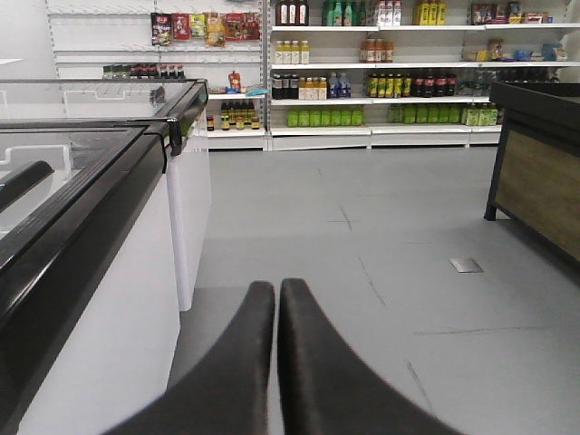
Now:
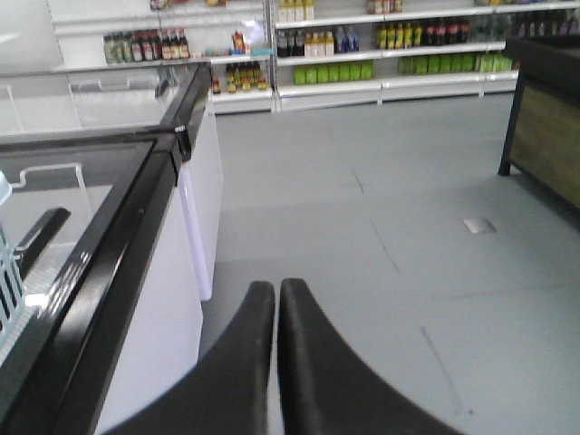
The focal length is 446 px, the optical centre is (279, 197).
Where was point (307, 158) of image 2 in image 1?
[296, 192]
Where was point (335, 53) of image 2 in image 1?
[328, 97]
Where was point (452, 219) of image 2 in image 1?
[439, 256]
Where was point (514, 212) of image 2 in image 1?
[500, 253]
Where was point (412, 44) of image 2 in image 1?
[402, 94]
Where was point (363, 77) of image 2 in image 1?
[354, 122]
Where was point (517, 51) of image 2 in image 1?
[503, 95]
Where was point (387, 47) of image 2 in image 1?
[377, 95]
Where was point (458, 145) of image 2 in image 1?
[444, 189]
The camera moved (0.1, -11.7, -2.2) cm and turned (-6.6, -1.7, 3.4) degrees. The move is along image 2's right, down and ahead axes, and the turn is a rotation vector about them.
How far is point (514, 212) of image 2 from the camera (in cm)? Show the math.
In image 1: (500, 253)
Lens distortion: small
Without the rotation = (500, 253) rotated by (6.6, 1.7, -3.4) degrees = (517, 188)
Shift in y = 188 - 212 = -24 px
Pixels from centre = 188 - 197 = -9 px
Depth = (focal length * move down - pixels from centre * move ahead) / shift = (446 * (-11.7) - (-9) * (-2.2)) / (-24) = (-5218.2 - 19.8) / (-24) = -5238 / (-24) = 218.2 cm
